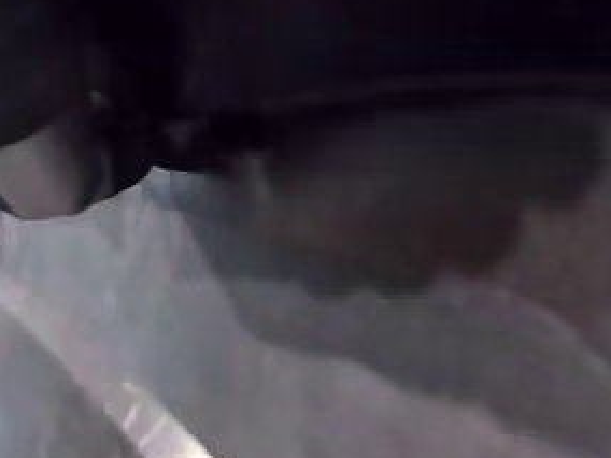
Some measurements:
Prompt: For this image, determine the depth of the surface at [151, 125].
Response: 10.1 centimetres or so.

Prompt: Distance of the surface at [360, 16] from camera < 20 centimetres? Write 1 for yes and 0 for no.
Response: 1

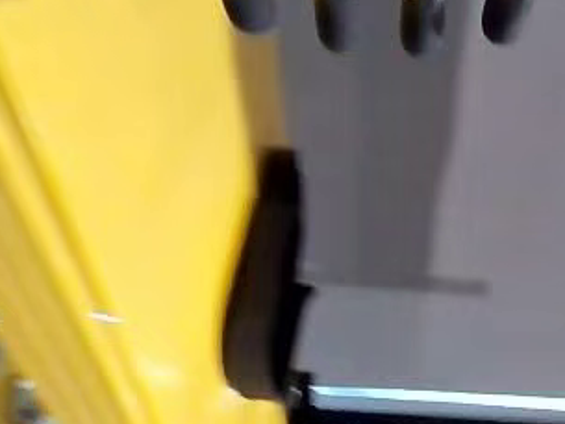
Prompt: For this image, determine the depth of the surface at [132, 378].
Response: 36.2 centimetres or so.

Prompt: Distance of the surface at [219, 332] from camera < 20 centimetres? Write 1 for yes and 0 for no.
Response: 0

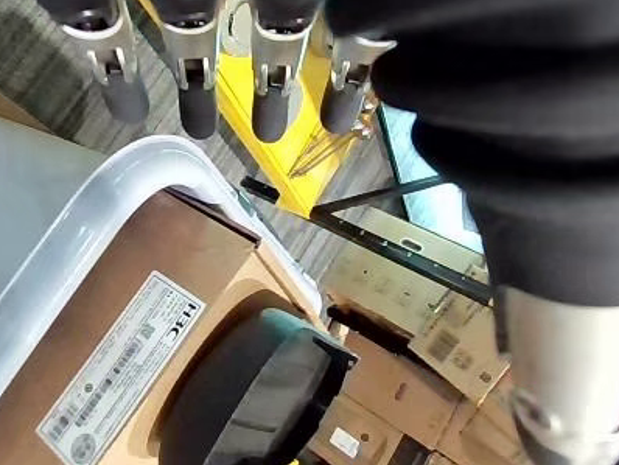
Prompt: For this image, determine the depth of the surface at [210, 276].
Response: 30.7 centimetres or so.

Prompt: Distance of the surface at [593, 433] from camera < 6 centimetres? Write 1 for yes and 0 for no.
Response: 0

